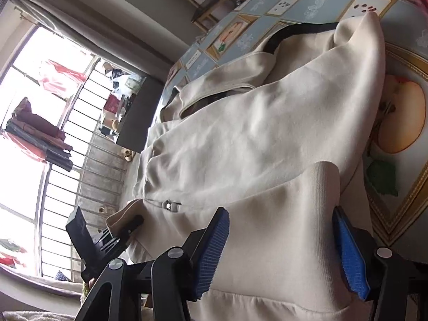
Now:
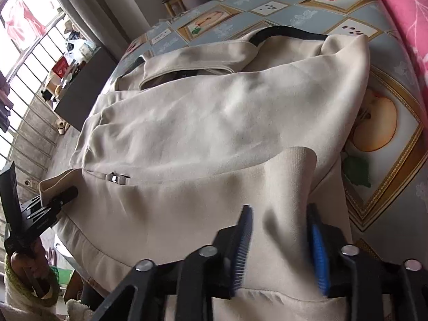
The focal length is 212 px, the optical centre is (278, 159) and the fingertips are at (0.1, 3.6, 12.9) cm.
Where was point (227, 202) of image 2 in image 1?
[254, 224]
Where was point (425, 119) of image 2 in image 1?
out of view
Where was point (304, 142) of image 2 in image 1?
[324, 153]
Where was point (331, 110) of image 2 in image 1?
[348, 112]
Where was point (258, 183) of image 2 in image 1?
[278, 205]
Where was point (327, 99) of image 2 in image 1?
[343, 99]
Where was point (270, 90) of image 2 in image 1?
[287, 101]
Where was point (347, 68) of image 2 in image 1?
[360, 56]
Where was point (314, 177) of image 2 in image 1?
[337, 192]
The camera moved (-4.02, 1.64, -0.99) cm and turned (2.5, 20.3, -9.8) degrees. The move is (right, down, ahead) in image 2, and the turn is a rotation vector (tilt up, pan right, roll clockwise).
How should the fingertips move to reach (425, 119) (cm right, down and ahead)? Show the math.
Match in image 1: out of view, so can't triangulate
Depth by eye ≈ 15.7 cm
Right of the camera ≈ 13.5 cm
Down from the camera ≈ -3.7 cm
Offset = (right, down, depth) − fingertips = (13.5, -3.7, 15.7) − (0.1, 3.6, 12.9) = (13.4, -7.3, 2.8) cm
Between the fingers? no
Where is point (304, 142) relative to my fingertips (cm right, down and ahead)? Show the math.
Match in image 1: (324, 153)
Lens distortion: small
Corrected for the turn = (324, 153) rotated by (-2.5, -20.3, 9.8) degrees = (248, 164)
Parallax in x = 248 − 304 = -56 px
Pixels from centre = 248 − 278 = -30 px
Depth = (focal length × move right − pixels from centre × move ahead) ÷ parallax = (212 × (-4.02) − (-30) × (-0.99)) ÷ (-56) = (-852.24 − 29.7) ÷ (-56) = -881.94 ÷ (-56) = 15.7 cm
Right of the camera = (x − centre x) × depth ÷ focal length = (304 − 278) × 15.7 ÷ 212 = 1.9 cm
Down from the camera = (y − centre y) × depth ÷ focal length = (142 − 159) × 15.7 ÷ 212 = -1.3 cm
Offset = (right, down, depth) − fingertips = (1.9, -1.3, 15.7) − (0.1, 3.6, 12.9) = (1.8, -4.9, 2.8) cm
Between the fingers? no
